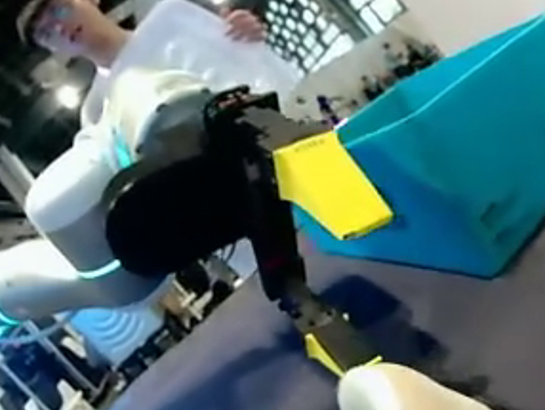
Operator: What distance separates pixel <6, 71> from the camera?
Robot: 486 cm
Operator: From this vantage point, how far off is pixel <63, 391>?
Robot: 338 cm
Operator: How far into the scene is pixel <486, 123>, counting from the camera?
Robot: 27 cm
